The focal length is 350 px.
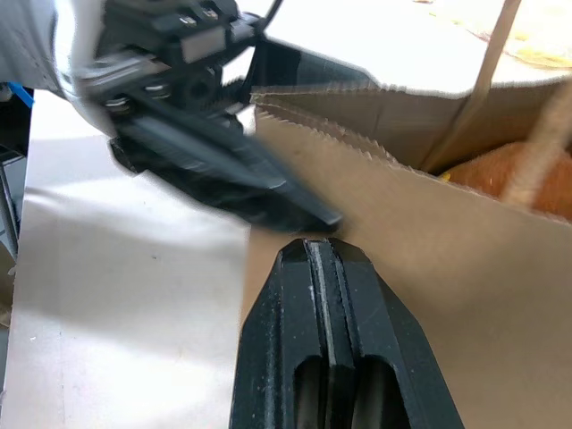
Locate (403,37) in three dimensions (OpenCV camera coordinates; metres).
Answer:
(0.152, -0.220, 0.434)

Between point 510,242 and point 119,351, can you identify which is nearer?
point 510,242

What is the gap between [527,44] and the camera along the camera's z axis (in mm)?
391

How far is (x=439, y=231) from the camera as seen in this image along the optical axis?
0.268 ft

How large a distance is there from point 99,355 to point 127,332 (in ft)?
0.053

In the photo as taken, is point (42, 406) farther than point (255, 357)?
Yes

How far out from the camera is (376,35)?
0.441 metres

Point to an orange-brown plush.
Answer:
(489, 173)

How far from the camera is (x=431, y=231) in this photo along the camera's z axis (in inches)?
3.25

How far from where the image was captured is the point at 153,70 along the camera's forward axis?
4.40 inches

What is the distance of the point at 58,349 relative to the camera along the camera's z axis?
0.176 m

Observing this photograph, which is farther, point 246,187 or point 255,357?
point 246,187

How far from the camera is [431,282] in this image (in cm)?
8.4

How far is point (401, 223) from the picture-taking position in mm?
85

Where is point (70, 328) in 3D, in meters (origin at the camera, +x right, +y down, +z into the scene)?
(-0.112, 0.060, 0.184)

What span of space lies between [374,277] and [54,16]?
125 millimetres

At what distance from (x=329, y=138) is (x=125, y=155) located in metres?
0.069
